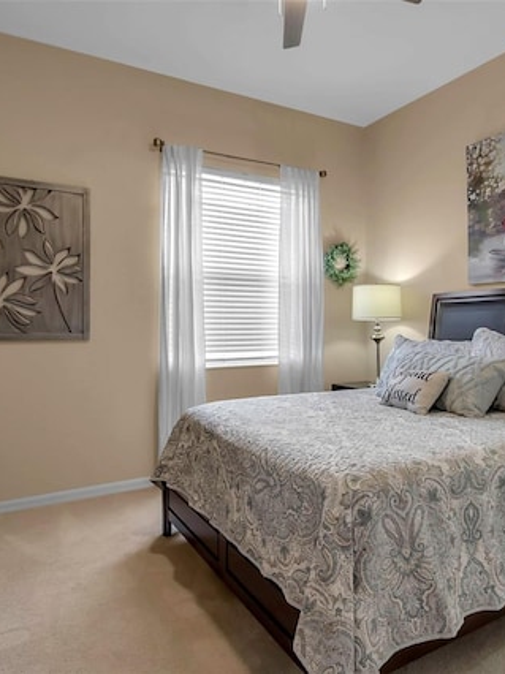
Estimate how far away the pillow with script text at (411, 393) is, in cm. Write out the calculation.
Opposite edges: (382, 392), (442, 392)
Physical size ≈ 31.9 cm
Size in the image = 442 − 382 = 60 px
Focal length ≈ 480 px
Depth = focal length × physical size ÷ size in the image = 480 × 31.9 ÷ 60 = 255.2 cm
